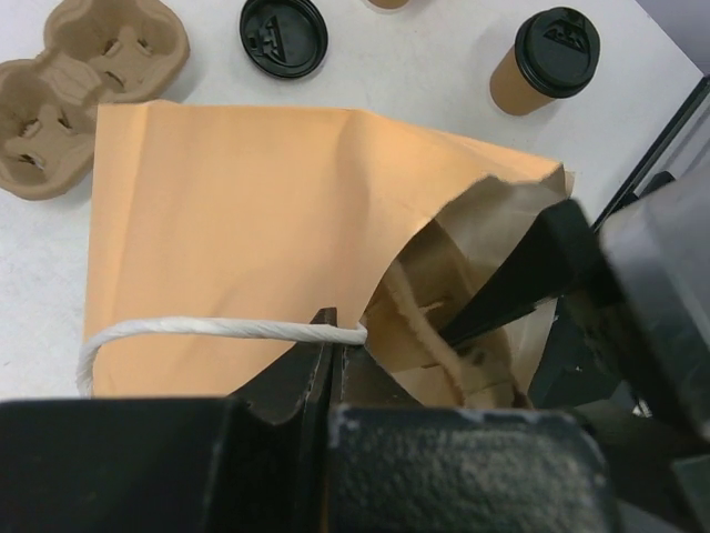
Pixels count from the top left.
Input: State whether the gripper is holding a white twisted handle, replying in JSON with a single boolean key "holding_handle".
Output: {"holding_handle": true}
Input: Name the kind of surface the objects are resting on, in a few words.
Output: A white tabletop
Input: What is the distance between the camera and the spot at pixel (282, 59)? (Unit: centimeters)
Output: 45.7 cm
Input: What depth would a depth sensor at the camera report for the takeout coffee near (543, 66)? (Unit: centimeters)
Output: 42.2 cm
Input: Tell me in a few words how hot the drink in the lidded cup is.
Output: Can't tell from the photo
